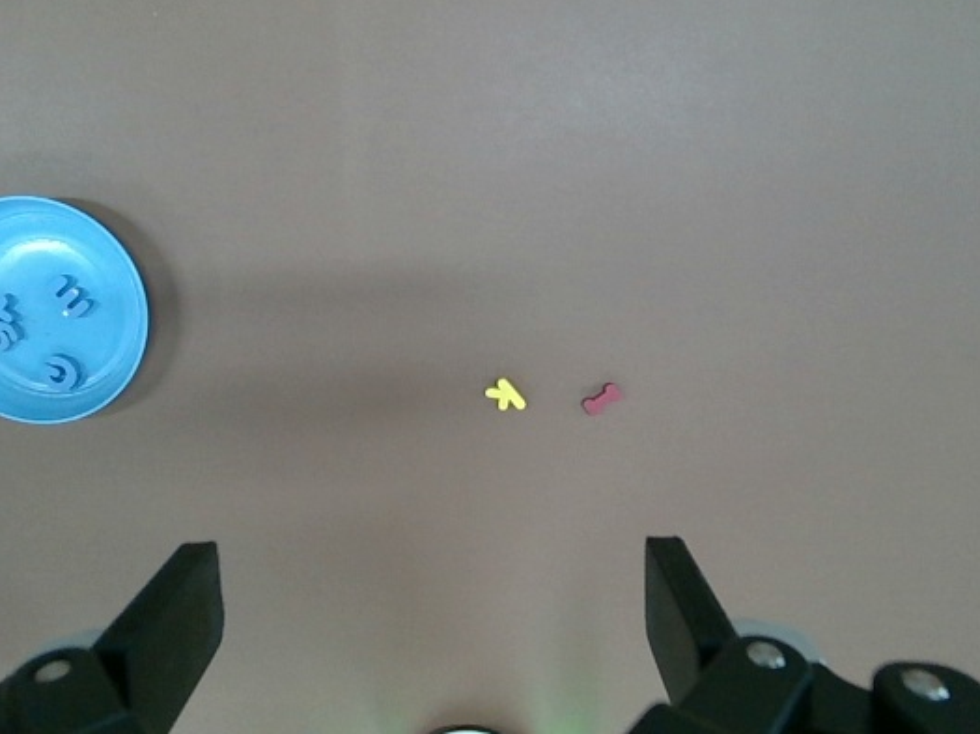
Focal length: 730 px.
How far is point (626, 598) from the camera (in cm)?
67.6
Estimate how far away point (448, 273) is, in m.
0.625
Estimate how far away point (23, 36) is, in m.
0.596
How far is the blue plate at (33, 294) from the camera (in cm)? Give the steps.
True size: about 19.7 cm
Endpoints: (33, 197), (33, 423)
Apparent size = 423 - 197 = 226 px
Depth = focal length * true size / apparent size = 730 * 19.7 / 226 = 63.6 cm
